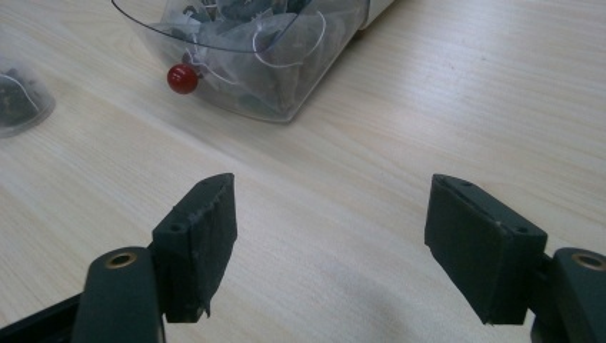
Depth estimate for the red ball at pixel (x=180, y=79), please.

0.180 m

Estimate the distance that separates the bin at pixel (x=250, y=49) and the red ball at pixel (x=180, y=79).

0.052 m

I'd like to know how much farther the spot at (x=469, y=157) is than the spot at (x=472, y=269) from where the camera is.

0.105 m

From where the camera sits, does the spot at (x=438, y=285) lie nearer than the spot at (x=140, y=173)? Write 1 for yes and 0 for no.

1

